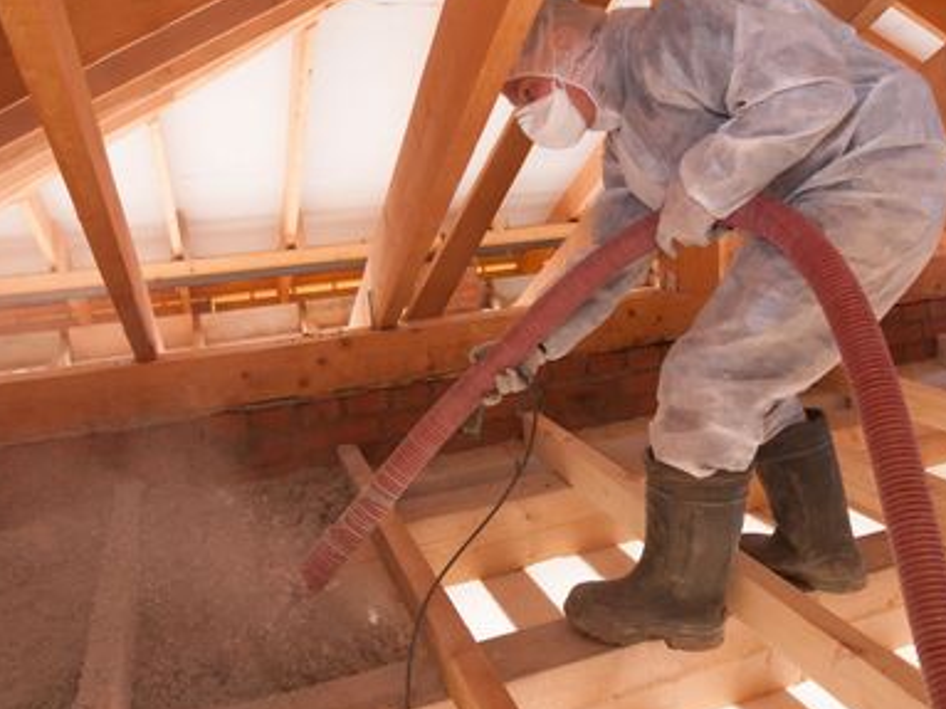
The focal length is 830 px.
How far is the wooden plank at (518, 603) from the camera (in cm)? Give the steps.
Endpoints: (485, 580), (560, 618)
True size ≈ 22.1 cm
Size in the image = √((560 − 485)² + (618 − 580)²) = 84 px
Depth = focal length × true size ÷ size in the image = 830 × 22.1 ÷ 84 = 218.4 cm
